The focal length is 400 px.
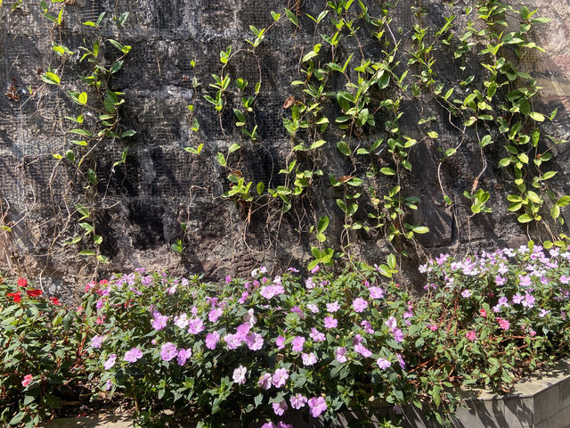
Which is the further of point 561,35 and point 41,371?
point 561,35

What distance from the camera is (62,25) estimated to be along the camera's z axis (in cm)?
219

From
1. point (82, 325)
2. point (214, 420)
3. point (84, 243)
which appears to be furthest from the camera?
point (84, 243)

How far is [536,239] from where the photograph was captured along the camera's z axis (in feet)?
8.09

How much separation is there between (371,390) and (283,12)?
201 cm

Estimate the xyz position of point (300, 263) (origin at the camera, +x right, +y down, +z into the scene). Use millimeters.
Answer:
(90, 284, 2312)

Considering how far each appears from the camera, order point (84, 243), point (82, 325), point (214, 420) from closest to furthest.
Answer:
point (214, 420) < point (82, 325) < point (84, 243)

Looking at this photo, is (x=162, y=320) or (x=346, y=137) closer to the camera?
(x=162, y=320)

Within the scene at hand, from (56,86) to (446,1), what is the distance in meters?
2.30

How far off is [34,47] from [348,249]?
207cm

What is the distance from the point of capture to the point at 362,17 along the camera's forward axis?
7.63ft

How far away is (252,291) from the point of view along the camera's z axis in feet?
6.01

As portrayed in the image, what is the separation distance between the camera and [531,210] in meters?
2.43

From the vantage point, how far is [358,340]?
4.83 ft

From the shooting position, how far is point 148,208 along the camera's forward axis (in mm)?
2230

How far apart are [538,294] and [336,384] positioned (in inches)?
44.4

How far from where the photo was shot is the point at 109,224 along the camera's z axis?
2219 millimetres

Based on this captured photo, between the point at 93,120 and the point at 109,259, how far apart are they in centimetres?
77

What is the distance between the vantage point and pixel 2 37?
7.14ft

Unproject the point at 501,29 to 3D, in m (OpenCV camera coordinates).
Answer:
(1.32, -1.12, 2.44)

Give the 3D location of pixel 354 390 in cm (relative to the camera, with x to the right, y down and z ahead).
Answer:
(25, 65, 148)

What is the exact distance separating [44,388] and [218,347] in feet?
2.34

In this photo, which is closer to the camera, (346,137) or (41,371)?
(41,371)
